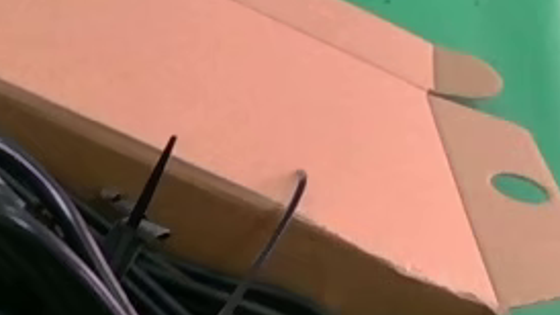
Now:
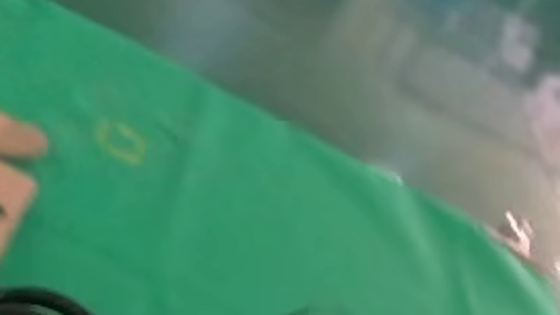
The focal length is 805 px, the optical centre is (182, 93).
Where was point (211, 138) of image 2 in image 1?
out of view
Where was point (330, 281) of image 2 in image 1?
out of view
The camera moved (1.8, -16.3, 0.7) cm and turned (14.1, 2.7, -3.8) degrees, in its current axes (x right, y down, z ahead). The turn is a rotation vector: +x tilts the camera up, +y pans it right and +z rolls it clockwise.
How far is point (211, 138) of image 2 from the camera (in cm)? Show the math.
In image 1: out of view, so can't triangulate
Estimated depth ≈ 72.0 cm
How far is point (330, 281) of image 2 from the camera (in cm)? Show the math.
In image 1: out of view, so can't triangulate
Estimated depth ≈ 63.5 cm
